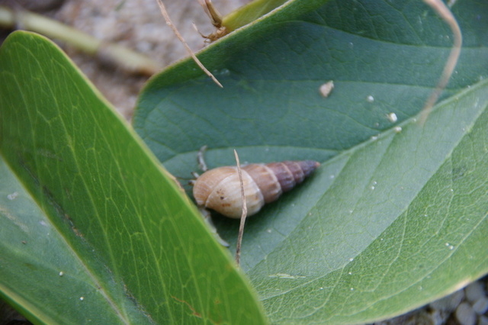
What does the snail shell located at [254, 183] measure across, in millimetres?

8 millimetres

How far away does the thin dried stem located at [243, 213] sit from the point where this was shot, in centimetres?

10.8 centimetres

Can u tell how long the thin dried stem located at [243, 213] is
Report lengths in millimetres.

18 millimetres

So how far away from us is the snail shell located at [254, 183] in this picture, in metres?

0.121 metres

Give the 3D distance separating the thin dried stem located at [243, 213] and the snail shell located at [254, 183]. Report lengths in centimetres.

1.4 centimetres

